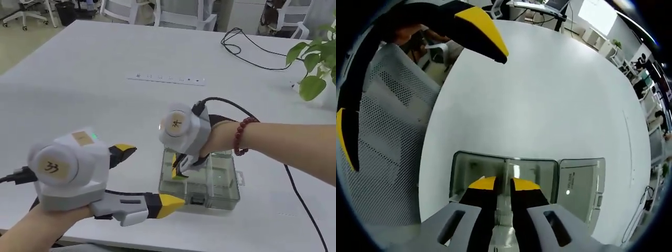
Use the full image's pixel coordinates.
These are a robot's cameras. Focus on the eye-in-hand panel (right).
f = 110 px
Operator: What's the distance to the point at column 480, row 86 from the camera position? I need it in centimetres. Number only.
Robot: 19.2
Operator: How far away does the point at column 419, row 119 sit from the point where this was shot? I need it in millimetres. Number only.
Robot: 161
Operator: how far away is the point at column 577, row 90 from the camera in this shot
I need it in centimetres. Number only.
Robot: 21.5
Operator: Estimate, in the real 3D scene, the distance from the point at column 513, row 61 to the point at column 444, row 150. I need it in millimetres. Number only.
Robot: 233
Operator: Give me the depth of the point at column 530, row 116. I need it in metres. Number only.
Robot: 0.179
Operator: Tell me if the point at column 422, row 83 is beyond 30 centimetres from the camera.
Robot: no
